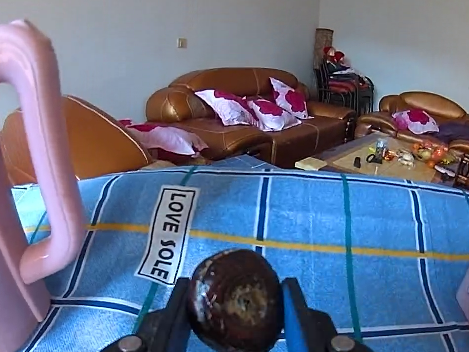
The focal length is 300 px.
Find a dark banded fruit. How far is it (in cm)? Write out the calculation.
Pixel: (236, 303)
Edge pixels: (190, 310), (281, 301)
Span in the image = sqrt((281 - 190)^2 + (310 - 301)^2) = 91 px
Physical span: about 3.2 cm
Distance from the camera = focal length * physical span / span in the image = 300 * 3.2 / 91 = 10.5 cm
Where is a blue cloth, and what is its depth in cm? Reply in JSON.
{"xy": [343, 218], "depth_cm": 26.3}
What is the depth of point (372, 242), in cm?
25.3
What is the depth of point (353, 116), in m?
3.210
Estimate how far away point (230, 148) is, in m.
1.812
